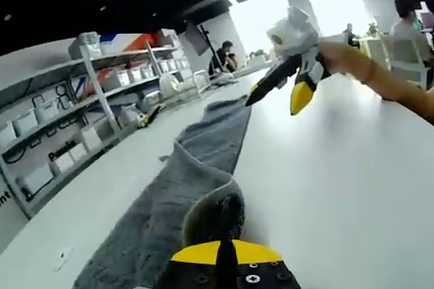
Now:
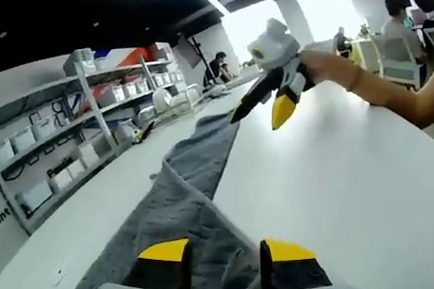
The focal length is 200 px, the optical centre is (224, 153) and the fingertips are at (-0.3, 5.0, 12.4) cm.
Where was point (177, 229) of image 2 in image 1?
[195, 210]
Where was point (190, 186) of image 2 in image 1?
[207, 167]
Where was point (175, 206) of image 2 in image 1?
[193, 187]
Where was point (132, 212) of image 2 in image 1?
[141, 193]
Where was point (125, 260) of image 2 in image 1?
[136, 243]
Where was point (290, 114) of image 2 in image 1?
[308, 101]
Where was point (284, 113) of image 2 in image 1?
[303, 99]
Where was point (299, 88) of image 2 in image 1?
[317, 76]
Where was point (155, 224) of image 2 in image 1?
[171, 204]
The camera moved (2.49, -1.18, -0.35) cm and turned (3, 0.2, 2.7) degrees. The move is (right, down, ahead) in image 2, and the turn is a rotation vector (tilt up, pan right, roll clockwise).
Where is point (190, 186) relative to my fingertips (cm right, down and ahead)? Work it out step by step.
Same point in image 1: (207, 167)
Lens distortion: too large to triangulate
Depth by eye ≈ 31.6 cm
Right of the camera ≈ -5.5 cm
Down from the camera ≈ 5.4 cm
Offset = (right, down, depth) - fingertips = (-5.5, 5.4, 31.6) - (-0.3, 5.0, 12.4) = (-5.2, 0.4, 19.2) cm
If I closed now, would that point be between the fingertips? no
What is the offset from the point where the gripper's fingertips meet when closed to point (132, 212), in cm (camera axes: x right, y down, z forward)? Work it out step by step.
Same point in image 1: (141, 193)
Lens distortion: too large to triangulate
Depth by eye ≈ 31.8 cm
Right of the camera ≈ -16.3 cm
Down from the camera ≈ 10.5 cm
Offset = (right, down, depth) - fingertips = (-16.3, 10.5, 31.8) - (-0.3, 5.0, 12.4) = (-16.0, 5.5, 19.4) cm
If I closed now, would that point be between the fingertips? no
